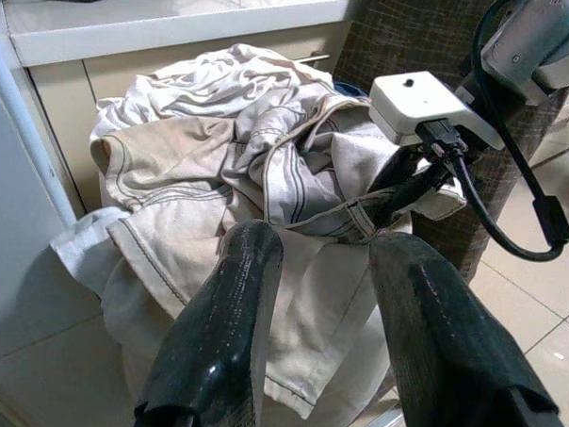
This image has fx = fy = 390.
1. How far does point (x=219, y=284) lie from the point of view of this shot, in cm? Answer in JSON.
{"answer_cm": 7}
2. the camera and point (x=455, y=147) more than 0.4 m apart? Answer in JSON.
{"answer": false}
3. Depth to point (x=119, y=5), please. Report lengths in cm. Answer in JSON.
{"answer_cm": 56}
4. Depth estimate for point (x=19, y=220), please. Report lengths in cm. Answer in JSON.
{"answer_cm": 31}
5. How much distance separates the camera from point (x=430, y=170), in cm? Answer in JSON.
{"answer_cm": 26}
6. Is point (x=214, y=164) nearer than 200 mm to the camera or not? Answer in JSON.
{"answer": false}
